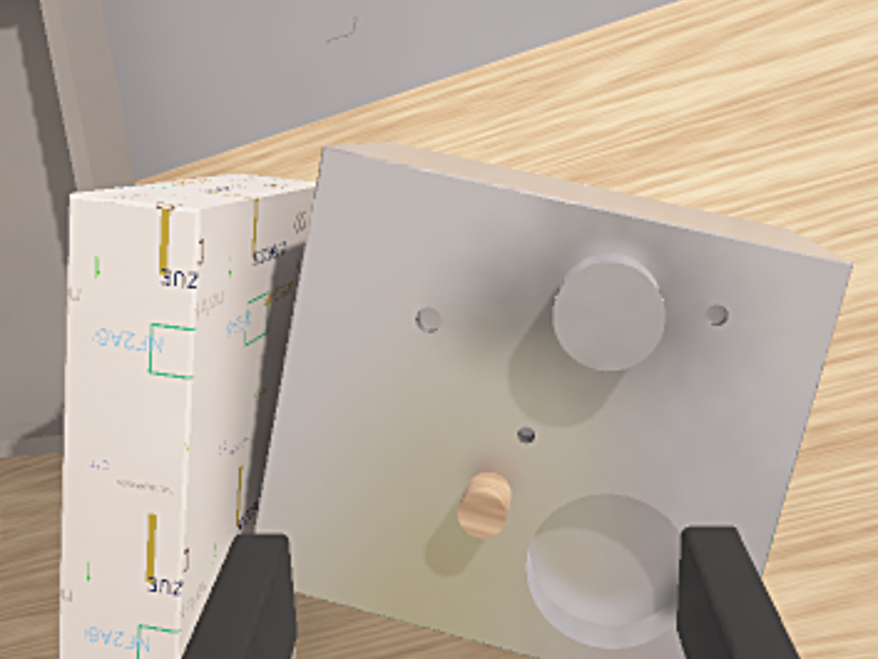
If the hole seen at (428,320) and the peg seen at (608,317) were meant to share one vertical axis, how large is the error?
4.1 centimetres
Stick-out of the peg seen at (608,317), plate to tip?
1.4 centimetres
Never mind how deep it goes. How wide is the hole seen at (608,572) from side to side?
3.9 centimetres
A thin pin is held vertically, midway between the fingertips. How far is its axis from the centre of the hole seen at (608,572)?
4.6 centimetres
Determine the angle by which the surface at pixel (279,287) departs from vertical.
0 degrees
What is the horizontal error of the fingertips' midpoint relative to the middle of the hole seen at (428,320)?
3.0 centimetres
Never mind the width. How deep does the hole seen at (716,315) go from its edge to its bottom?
0.3 centimetres
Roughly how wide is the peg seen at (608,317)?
2.3 centimetres
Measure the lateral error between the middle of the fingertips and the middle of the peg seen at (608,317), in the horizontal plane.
2.7 centimetres
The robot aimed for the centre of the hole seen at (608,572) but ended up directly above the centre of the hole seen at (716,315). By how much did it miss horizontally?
6.6 centimetres
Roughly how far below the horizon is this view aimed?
75 degrees
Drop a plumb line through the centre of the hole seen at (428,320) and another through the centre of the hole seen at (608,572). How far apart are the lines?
7.3 centimetres
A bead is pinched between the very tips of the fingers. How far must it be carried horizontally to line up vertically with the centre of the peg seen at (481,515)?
2.7 centimetres
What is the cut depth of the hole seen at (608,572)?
1.1 centimetres
